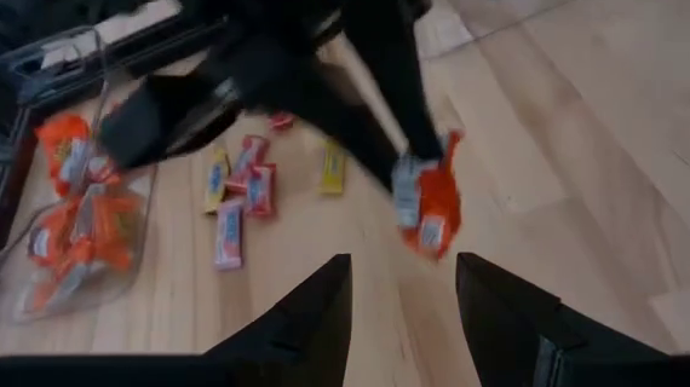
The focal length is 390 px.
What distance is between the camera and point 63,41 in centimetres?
59.8

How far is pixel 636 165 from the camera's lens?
0.861ft

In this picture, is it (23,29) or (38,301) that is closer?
(38,301)

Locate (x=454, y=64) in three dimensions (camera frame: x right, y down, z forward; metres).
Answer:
(0.102, -0.120, 0.362)

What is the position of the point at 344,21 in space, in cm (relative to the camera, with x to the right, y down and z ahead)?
(0.0, -5.2, 12.0)

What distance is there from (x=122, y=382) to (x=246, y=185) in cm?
32.3

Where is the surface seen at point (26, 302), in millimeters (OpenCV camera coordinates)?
(-296, 102, 371)

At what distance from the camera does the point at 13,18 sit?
109.36 inches

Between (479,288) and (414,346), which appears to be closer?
(479,288)

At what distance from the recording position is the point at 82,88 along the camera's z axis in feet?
1.69

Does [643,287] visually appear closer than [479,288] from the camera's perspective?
No

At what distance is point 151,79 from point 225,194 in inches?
8.84

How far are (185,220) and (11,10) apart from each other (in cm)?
348.2

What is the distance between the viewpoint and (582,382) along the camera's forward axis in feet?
0.17

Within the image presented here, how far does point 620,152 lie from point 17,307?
1.734 ft

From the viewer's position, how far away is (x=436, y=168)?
0.14m

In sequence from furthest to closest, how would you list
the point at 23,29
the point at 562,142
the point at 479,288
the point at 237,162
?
the point at 23,29, the point at 237,162, the point at 562,142, the point at 479,288

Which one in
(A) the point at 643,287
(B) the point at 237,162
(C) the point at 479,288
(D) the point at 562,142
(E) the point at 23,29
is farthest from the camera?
(E) the point at 23,29

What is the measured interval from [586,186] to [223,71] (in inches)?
9.84

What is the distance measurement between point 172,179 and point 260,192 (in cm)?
11.8

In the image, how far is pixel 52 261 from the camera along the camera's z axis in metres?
0.36

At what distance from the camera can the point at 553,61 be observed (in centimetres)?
33.0

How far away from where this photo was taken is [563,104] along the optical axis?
30.5cm
